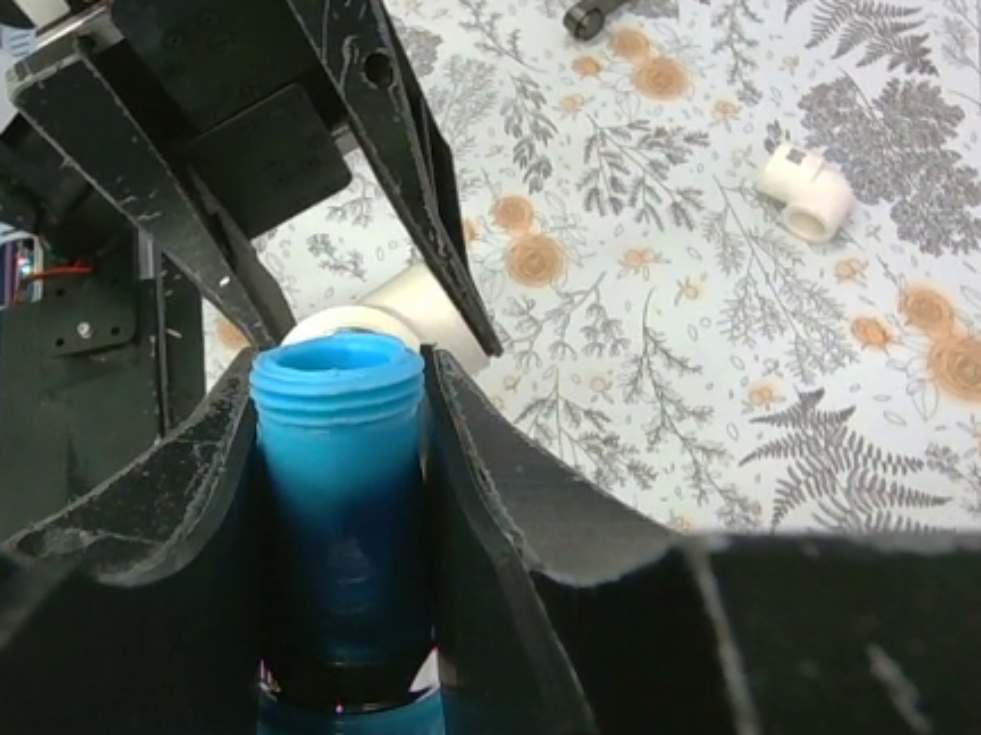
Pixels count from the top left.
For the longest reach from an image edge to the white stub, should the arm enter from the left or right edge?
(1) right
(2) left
(2)
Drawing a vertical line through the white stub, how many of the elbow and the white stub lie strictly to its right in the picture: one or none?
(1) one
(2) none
(2)
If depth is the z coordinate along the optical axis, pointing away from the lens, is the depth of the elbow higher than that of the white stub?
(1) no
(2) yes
(1)
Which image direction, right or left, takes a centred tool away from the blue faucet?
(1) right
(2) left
(1)
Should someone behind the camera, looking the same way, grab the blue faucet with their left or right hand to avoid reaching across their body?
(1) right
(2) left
(2)
